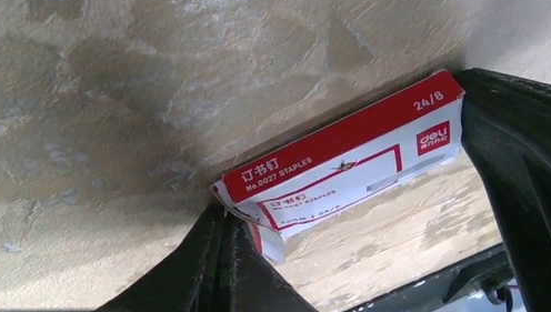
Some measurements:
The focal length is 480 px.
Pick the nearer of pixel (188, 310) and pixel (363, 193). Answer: pixel (188, 310)
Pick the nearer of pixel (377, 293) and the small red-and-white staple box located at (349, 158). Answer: small red-and-white staple box located at (349, 158)
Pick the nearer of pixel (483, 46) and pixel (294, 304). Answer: pixel (294, 304)
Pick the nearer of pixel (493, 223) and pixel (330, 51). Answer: pixel (330, 51)
